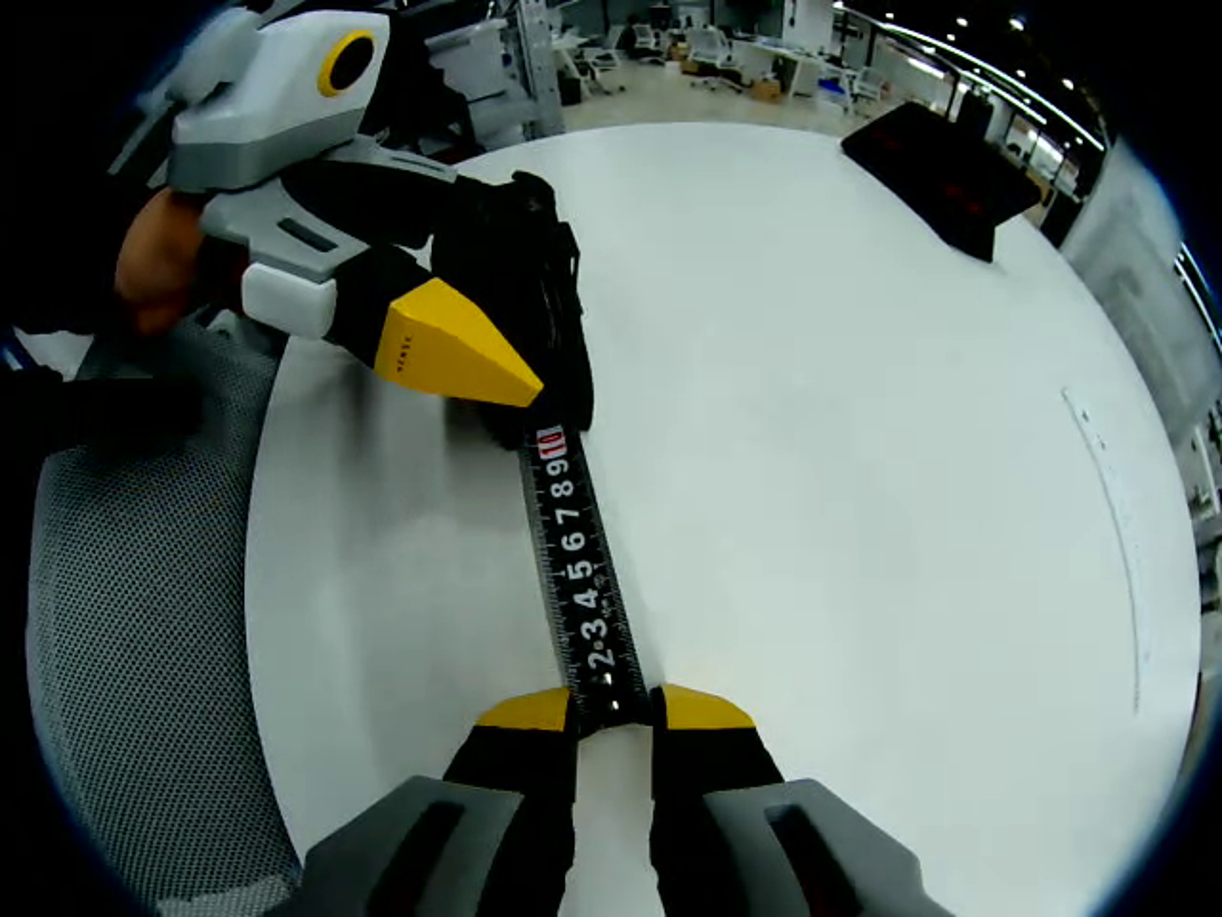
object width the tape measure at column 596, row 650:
23 millimeters
